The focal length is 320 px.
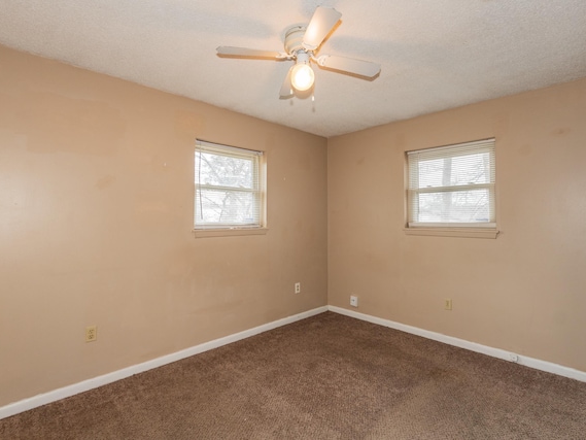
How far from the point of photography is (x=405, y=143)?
365cm

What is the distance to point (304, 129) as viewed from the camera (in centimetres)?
403

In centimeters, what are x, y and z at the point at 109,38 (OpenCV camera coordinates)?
(-119, -117, 203)

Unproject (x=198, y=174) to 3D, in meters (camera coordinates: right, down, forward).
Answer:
(-0.94, -0.45, 3.13)

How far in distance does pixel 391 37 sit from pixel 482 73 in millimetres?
995

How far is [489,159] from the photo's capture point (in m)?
3.12

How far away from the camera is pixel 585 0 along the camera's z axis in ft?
5.51

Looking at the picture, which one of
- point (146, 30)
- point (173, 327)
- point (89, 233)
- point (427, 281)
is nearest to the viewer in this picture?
point (146, 30)

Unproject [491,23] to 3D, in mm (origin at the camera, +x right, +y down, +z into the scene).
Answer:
(1174, -1163, 1884)

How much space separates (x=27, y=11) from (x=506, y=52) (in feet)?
9.85

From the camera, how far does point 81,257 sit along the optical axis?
93.8 inches

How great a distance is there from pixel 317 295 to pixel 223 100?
272cm

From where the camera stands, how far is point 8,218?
211 cm

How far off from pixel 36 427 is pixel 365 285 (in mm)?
3287

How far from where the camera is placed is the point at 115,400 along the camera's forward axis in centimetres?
226

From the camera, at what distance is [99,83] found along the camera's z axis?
2476mm

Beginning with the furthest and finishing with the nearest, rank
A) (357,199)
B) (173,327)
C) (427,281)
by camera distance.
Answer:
(357,199), (427,281), (173,327)

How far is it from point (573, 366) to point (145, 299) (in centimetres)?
359

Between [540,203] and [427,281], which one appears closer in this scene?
[540,203]

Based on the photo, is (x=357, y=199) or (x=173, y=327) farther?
(x=357, y=199)

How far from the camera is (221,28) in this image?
1.93 m

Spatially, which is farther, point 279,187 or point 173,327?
point 279,187

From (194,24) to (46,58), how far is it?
4.04 feet
